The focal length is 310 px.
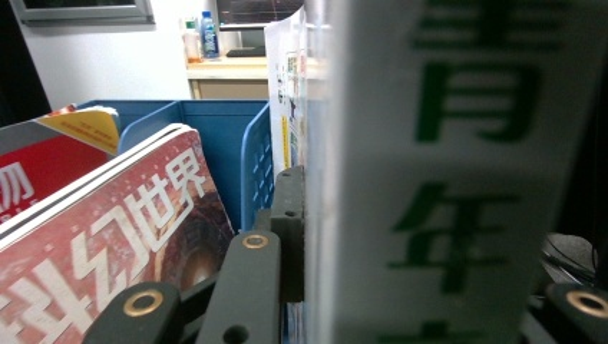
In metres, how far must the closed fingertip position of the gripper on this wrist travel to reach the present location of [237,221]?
0.223

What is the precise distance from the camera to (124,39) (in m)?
1.340

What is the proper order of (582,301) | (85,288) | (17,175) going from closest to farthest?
1. (582,301)
2. (85,288)
3. (17,175)

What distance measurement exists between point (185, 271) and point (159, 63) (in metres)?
1.391

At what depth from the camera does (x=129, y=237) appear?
17.6 cm

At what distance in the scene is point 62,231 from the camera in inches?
5.54

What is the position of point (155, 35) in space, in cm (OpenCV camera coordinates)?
(-63.1, -58.6, 132.5)

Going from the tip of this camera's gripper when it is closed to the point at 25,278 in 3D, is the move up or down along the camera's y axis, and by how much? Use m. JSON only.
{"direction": "down", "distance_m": 0.037}

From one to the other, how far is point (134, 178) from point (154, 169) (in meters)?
0.019

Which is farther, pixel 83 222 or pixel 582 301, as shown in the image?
pixel 83 222

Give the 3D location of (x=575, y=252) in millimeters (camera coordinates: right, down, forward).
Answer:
(1124, 335, 1277)

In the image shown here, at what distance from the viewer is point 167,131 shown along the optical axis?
0.239 metres

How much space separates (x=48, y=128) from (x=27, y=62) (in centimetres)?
147.6

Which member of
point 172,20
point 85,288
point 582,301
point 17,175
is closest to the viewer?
point 582,301

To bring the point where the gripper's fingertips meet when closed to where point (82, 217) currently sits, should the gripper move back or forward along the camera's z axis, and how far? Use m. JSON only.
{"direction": "forward", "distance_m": 0.038}

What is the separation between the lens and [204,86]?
140.2 cm

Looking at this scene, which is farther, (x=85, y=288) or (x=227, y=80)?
(x=227, y=80)

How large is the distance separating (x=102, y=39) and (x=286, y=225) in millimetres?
1639

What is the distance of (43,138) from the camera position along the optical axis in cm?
21.9

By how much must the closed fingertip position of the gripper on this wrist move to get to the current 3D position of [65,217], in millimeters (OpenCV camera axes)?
(-119, 14, 31)

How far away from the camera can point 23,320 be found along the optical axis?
12.3cm

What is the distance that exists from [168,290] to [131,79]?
1599mm

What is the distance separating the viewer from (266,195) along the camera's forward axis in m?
0.249

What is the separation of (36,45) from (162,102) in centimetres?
161.7

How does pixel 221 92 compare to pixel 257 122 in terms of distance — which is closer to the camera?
pixel 257 122

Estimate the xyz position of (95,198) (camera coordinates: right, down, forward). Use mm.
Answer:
(-106, 14, 159)

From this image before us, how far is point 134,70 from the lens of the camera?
4.559 ft
